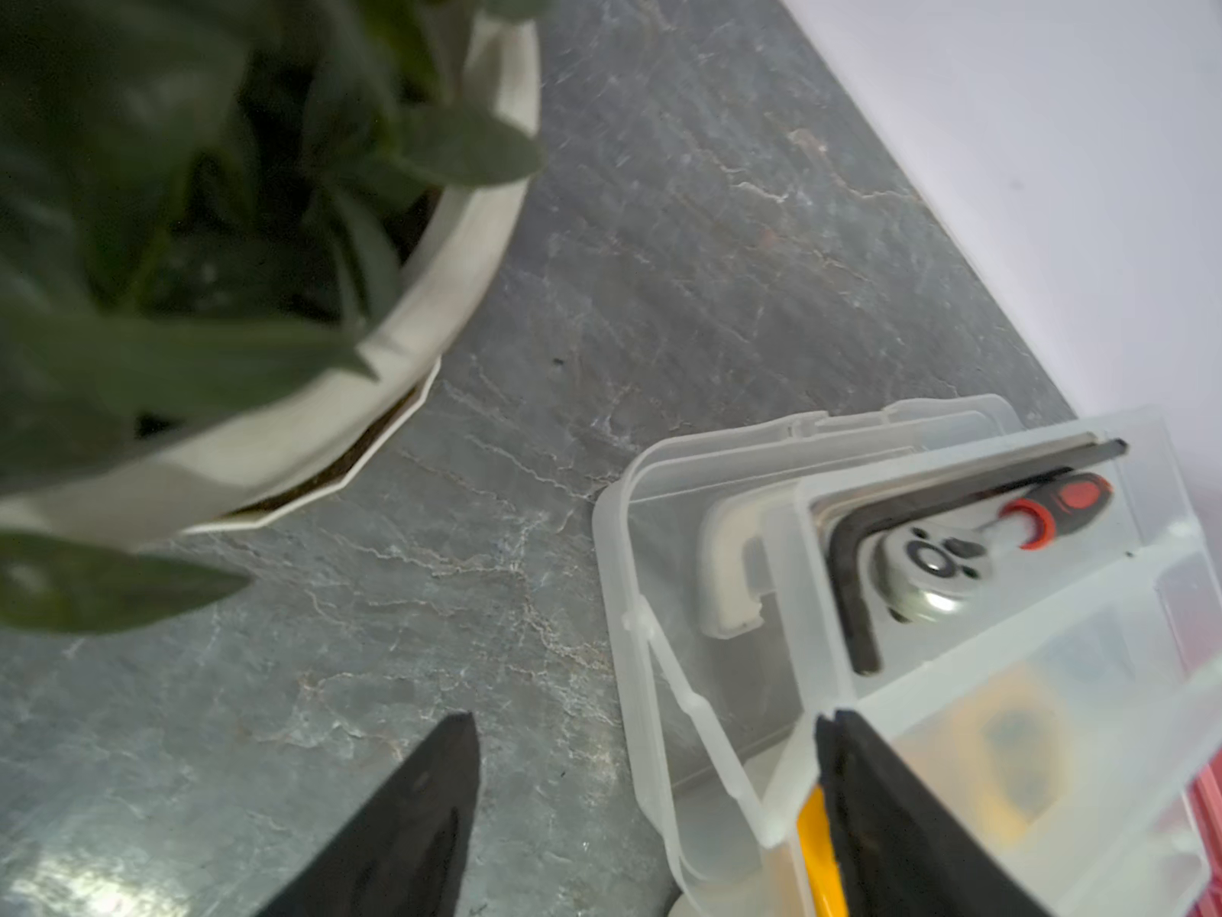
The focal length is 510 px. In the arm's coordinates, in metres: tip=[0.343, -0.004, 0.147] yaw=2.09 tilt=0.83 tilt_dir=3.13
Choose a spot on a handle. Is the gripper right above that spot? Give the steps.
Handle: at (1069, 501)
Going straight down, the gripper lands at: (482, 655)
Offset right in the image ≈ 0.183 m
Offset up in the image ≈ 0.052 m
Image right, in the arm's axes = (cos(yaw), sin(yaw)) = (cos(2.09), sin(2.09)) = (-0.496, 0.868)
Image up, in the arm's axes = (-sin(yaw), cos(yaw)) = (-0.868, -0.496)
Move = offset right × image right + offset up × image up = 0.183 × (-0.496, 0.868) + 0.052 × (-0.868, -0.496) = (-0.136, 0.133) m
Target = tip + move = (0.343, -0.004) + (-0.136, 0.133) = (0.207, 0.129) m
Distance to move = √((-0.136)² + 0.133²) = 0.190 m
Lined up (within 0.02 m)? 0.190 ≥ 0.02, so no
